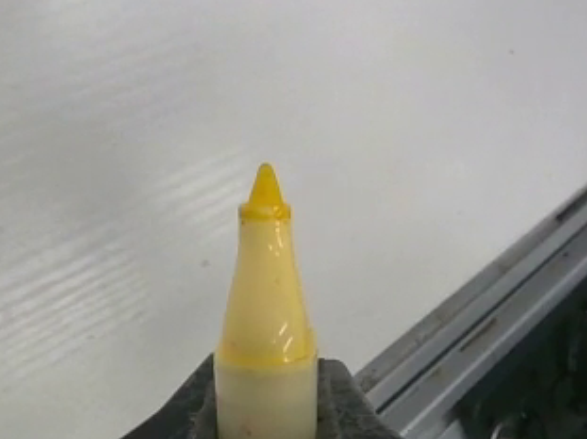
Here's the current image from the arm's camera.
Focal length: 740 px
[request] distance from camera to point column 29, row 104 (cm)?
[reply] 22.5 cm.
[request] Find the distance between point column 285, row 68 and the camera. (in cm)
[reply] It's roughly 28.4 cm from the lens.
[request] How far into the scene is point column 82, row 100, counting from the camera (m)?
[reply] It's roughly 0.236 m from the lens.
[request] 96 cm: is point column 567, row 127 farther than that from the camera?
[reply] No
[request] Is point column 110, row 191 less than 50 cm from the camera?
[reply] Yes
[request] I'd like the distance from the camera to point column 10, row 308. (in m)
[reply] 0.222 m from the camera.
